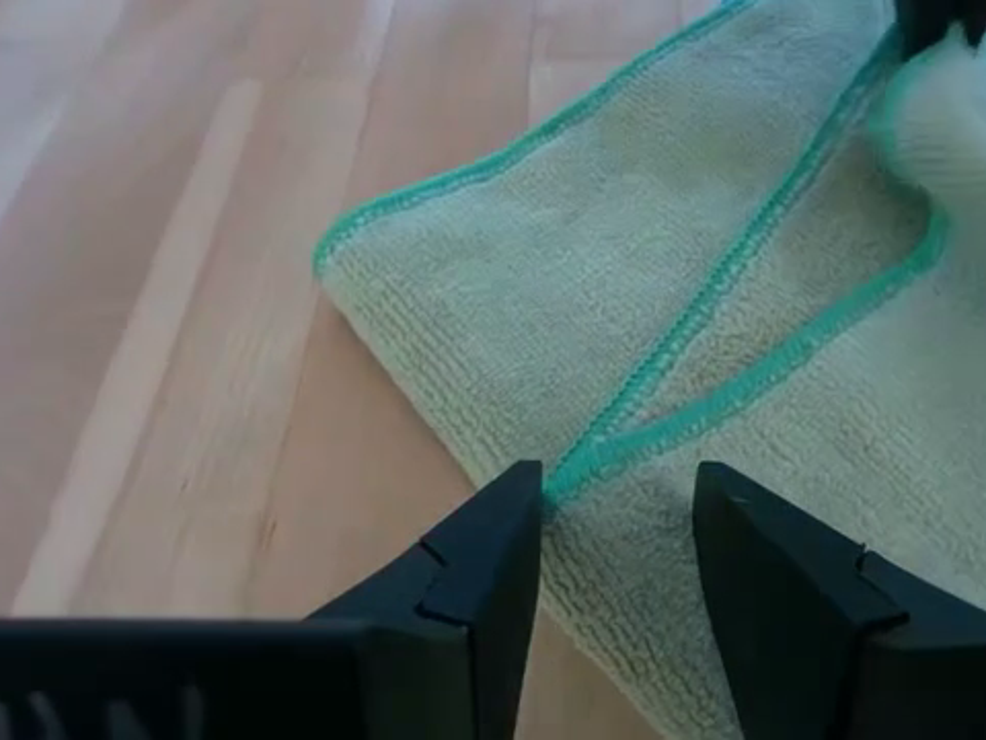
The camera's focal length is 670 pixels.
In the wrist camera frame, the gripper points at the bright green towel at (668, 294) by going up.
The horizontal offset in the image from the tool tip to the bright green towel is 1.4 cm right.
The bright green towel lies ahead of the gripper tips, along the gripper axis, by 5.4 cm.
